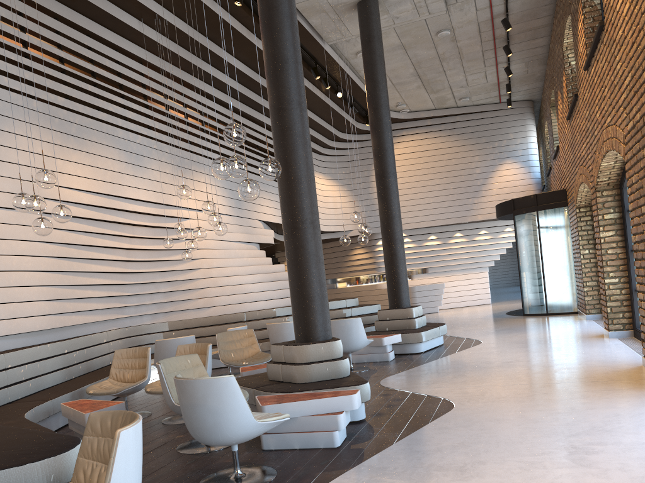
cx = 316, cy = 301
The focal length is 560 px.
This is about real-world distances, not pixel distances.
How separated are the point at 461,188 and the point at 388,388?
39.9 feet

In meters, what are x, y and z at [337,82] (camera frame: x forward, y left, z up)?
(13.37, -0.51, 5.29)

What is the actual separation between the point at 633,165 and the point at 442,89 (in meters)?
10.3

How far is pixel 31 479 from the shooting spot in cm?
270

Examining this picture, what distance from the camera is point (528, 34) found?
12.0 metres

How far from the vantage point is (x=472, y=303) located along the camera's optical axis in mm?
18692

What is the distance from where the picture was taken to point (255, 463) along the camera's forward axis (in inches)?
162

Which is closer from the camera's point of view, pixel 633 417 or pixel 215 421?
pixel 215 421

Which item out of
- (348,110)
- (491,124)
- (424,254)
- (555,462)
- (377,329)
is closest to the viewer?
(555,462)

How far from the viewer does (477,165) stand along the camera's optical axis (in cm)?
1698

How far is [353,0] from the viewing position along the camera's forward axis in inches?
371

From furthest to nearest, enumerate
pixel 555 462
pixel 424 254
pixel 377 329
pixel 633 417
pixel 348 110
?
pixel 424 254 > pixel 348 110 > pixel 377 329 > pixel 633 417 > pixel 555 462

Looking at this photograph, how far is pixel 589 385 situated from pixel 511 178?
505 inches

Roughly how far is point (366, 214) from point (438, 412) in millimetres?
13040

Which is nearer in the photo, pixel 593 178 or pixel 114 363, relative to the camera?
pixel 114 363

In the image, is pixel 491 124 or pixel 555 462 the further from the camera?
pixel 491 124

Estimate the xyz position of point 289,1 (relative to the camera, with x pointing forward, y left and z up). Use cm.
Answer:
(537, 26, 290)

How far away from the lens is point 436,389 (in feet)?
19.5

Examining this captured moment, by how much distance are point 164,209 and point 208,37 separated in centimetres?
316

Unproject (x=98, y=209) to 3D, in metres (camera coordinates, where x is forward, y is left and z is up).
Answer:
(7.84, 3.07, 1.30)

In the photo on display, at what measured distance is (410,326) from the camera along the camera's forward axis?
926cm

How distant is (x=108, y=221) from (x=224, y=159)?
4.59 m

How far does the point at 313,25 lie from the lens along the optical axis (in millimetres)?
10176
